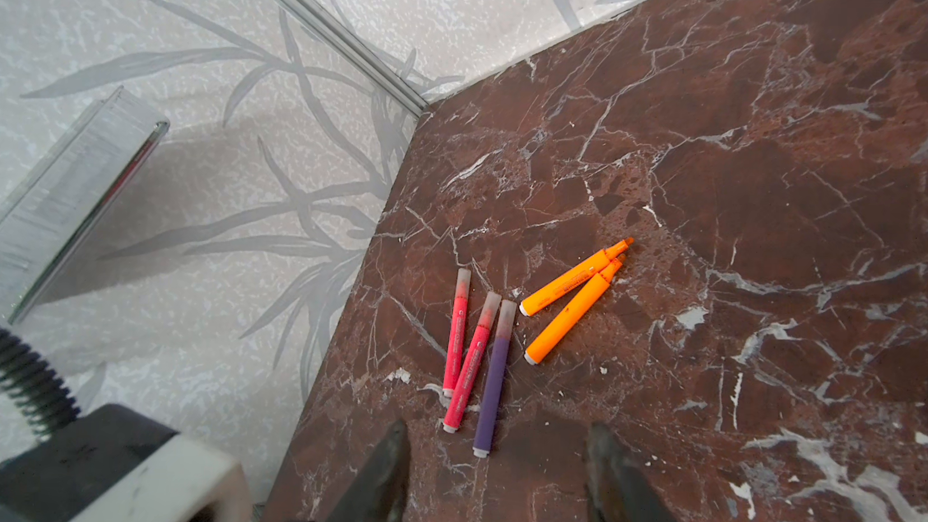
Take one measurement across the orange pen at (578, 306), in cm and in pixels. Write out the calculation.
True size ≈ 11.9 cm
Edges: (528, 361), (622, 258)
Apparent size = √((622 − 528)² + (361 − 258)²) = 139 px
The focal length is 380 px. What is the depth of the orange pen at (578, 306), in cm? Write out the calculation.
Depth = focal length × true size ÷ apparent size = 380 × 11.9 ÷ 139 = 32.5 cm
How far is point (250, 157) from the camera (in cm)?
61.5
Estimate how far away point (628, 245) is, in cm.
33.0
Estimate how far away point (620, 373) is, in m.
0.294
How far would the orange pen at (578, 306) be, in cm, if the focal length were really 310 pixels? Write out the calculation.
Depth = focal length × true size ÷ apparent size = 310 × 11.9 ÷ 139 = 26.5 cm
